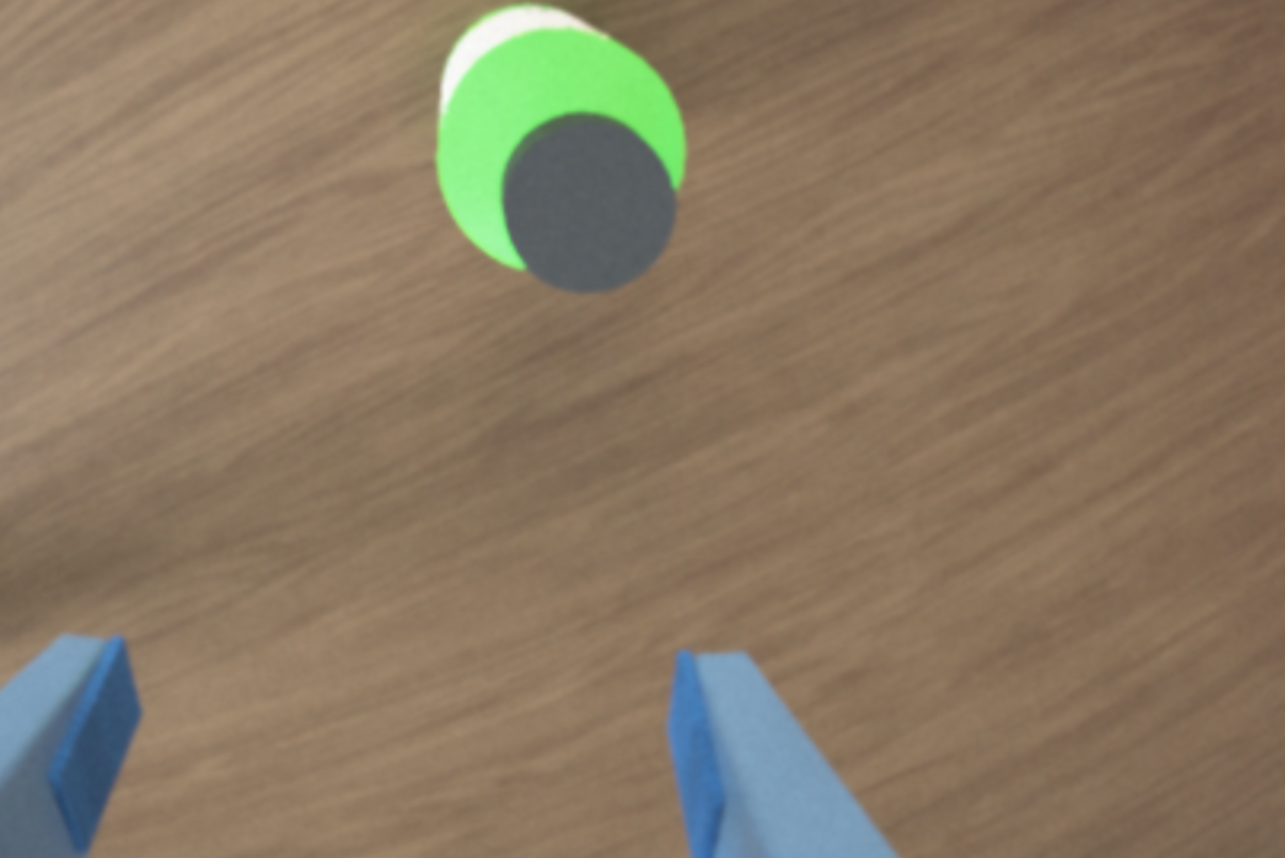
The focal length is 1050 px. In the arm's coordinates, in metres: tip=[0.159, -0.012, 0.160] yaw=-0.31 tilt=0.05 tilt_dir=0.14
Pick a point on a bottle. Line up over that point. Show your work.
Bottle: at (569, 167)
Spot straight below the gripper: (434, 171)
Error right in the image ≈ 0.025 m
Error up in the image ≈ 0.033 m
Image right, in the arm's axes = (cos(yaw), sin(yaw)) = (cos(-0.31), sin(-0.31)) = (0.952, -0.305)
Image up, in the arm's axes = (-sin(yaw), cos(yaw)) = (0.305, 0.952)
Move = error right × image right + error up × image up = 0.025 × (0.952, -0.305) + 0.033 × (0.305, 0.952) = (0.034, 0.024) m
New position = tip + move = (0.159, -0.012) + (0.034, 0.024) = (0.193, 0.012) m
Length of the move = √(0.034² + 0.024²) = 0.042 m
Already lined up (within 0.02 m)? 0.042 ≥ 0.02, so no
